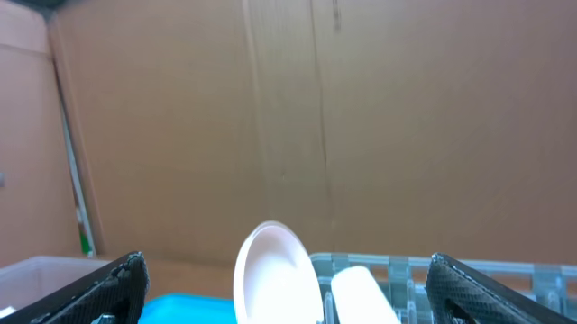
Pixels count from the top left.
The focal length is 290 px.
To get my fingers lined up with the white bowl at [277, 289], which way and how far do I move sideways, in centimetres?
Left 1.3 centimetres.
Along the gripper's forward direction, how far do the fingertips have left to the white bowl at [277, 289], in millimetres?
Approximately 210 millimetres.
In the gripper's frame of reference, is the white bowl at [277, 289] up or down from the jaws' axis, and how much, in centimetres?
Down 24.6 centimetres.
